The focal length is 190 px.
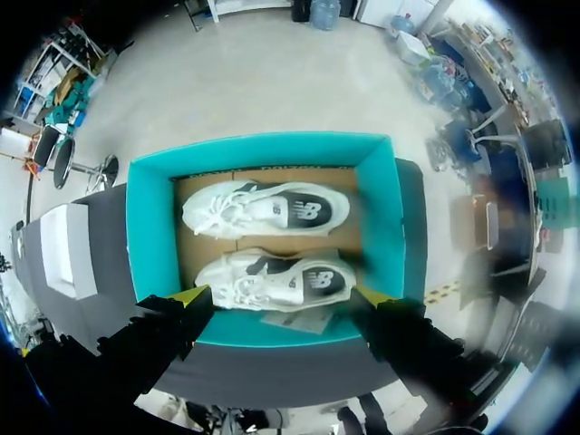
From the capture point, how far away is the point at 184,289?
1.220ft

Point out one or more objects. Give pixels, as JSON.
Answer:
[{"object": "white box", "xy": [63, 249]}]

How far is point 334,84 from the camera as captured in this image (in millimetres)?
1163

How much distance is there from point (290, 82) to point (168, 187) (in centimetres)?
129.1

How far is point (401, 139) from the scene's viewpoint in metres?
1.161

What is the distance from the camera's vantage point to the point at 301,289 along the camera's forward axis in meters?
0.270

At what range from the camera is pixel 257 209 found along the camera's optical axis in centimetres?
28.5

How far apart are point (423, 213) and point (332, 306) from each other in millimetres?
315

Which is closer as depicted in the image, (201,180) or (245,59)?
(201,180)

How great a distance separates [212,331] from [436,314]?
73.12 inches

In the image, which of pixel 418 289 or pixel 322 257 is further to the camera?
pixel 418 289

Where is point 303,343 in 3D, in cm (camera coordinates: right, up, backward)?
(2.6, -16.7, -21.8)

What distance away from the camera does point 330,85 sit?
1.162 meters

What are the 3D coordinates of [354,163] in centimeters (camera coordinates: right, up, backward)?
(13.9, 11.1, -34.8)

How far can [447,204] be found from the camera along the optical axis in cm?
116.2

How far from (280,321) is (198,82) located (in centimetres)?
173.2

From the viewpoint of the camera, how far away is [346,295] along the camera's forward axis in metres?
0.258

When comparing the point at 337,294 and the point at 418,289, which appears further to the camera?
the point at 418,289
